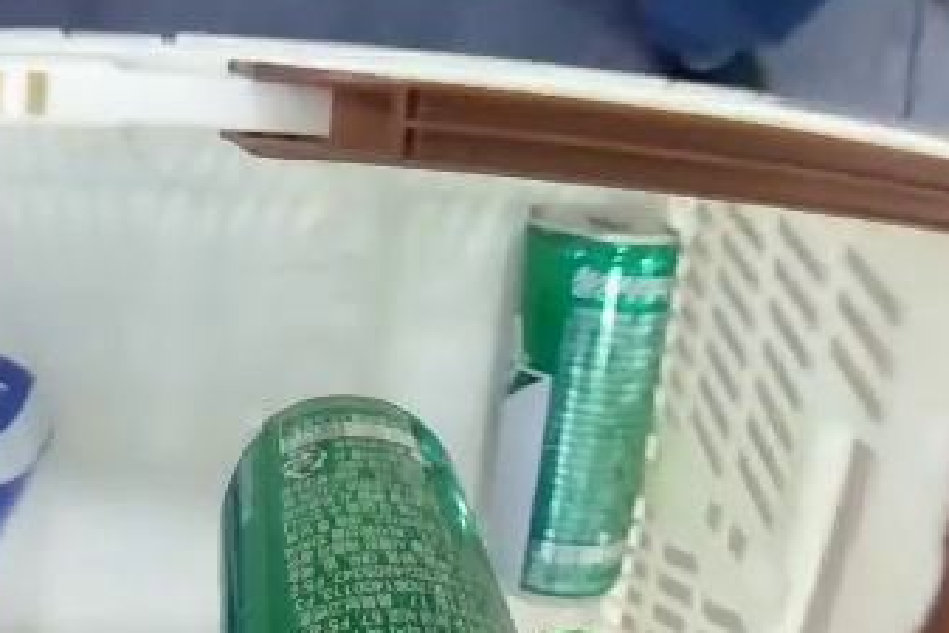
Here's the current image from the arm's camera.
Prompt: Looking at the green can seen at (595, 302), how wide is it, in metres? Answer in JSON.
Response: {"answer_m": 0.050}

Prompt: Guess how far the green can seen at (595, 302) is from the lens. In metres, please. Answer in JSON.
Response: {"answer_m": 0.317}

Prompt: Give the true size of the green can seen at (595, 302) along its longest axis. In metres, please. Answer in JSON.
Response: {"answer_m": 0.134}

